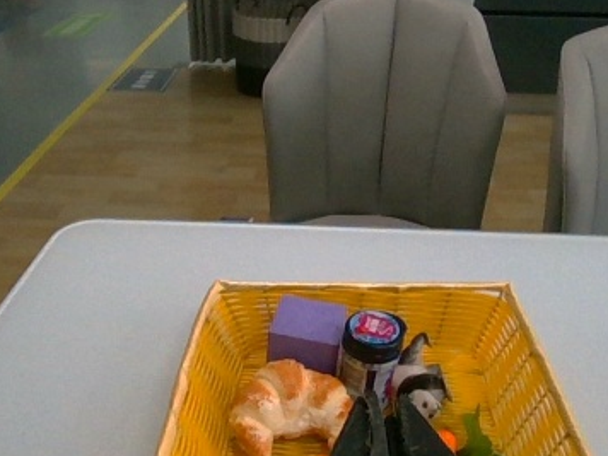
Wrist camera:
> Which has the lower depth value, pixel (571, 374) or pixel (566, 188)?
pixel (571, 374)
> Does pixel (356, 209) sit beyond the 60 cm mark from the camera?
yes
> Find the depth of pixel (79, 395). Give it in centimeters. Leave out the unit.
59.4
